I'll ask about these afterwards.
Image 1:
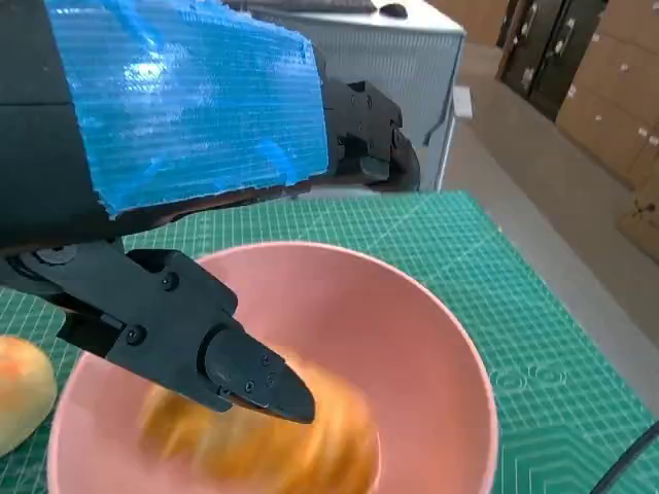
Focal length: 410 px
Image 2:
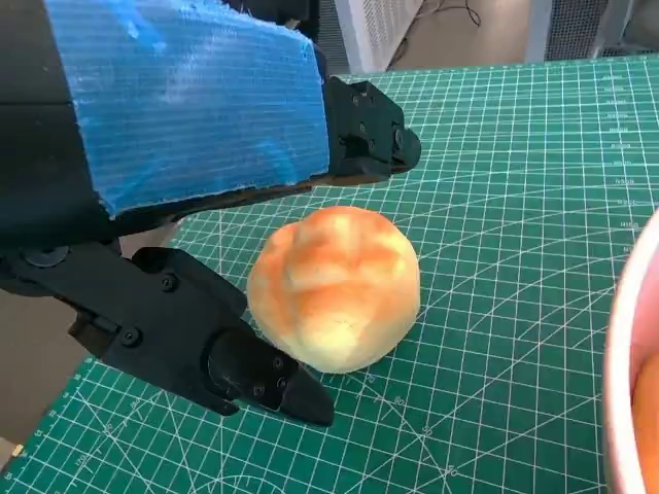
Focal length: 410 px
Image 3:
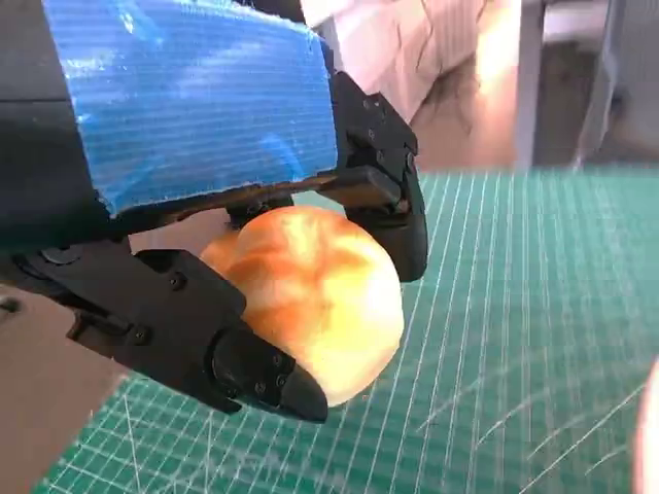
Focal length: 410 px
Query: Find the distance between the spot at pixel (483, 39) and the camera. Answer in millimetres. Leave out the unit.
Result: 2751
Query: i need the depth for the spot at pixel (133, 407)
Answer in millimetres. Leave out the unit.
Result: 214
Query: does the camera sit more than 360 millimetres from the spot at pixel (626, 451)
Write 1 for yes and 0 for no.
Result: 0
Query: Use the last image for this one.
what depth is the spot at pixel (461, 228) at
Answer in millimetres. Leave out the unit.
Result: 278
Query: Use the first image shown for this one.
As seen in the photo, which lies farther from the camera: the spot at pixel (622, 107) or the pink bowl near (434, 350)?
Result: spot at pixel (622, 107)
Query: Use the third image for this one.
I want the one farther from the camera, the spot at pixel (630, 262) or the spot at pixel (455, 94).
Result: spot at pixel (455, 94)
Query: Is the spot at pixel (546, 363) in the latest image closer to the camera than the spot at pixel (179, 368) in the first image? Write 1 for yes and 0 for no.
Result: 0
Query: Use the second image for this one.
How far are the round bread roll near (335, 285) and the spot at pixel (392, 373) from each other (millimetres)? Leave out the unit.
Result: 50
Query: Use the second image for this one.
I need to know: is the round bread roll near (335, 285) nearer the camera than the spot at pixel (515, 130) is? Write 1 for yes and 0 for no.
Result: 1
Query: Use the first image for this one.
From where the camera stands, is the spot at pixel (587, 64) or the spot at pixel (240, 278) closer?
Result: spot at pixel (240, 278)
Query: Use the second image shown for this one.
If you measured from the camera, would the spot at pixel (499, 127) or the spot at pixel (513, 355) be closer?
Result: spot at pixel (513, 355)
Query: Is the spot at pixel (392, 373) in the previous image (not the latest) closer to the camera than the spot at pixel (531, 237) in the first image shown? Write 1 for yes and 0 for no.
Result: 1
